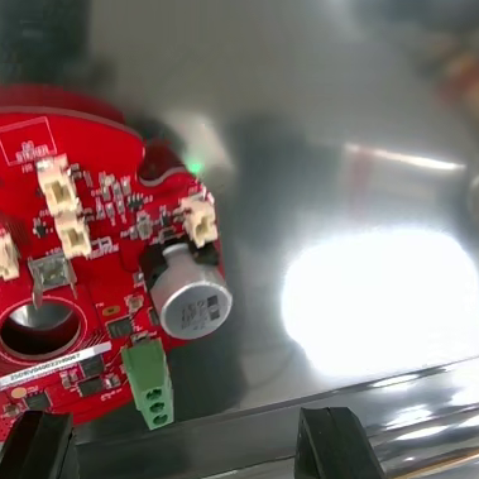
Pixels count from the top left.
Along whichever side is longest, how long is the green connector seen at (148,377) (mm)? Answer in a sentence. The longest visible dimension of the green connector seen at (148,377) is 21 millimetres.
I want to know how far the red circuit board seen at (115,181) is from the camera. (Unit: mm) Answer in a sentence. In camera coordinates, the red circuit board seen at (115,181) has a depth of 102 millimetres.
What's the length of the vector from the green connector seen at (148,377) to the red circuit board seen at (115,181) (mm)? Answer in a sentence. The actual distance between the green connector seen at (148,377) and the red circuit board seen at (115,181) is close to 50 millimetres.
